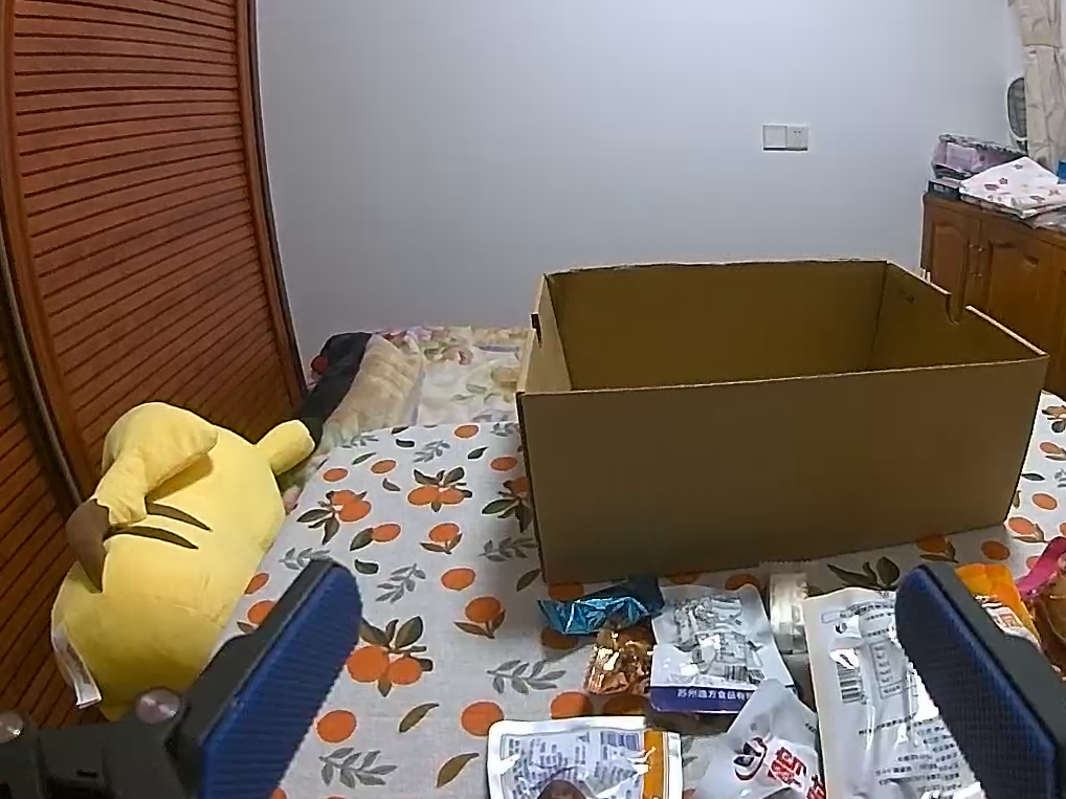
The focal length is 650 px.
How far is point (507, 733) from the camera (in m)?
0.255
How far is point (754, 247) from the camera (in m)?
2.298
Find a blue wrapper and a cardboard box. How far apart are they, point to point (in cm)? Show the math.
Blue wrapper: at (626, 603), depth ~ 31.8 cm
Cardboard box: at (737, 415), depth ~ 31.5 cm
Difference across the image ~ 11.2 cm
Depth difference = 31.8 - 31.5 = 0.3 cm
Total distance = sqrt(difference across the image**2 + depth difference**2) = sqrt(11.2**2 + 0.3**2) = 11.2 cm
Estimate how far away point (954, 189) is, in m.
2.036
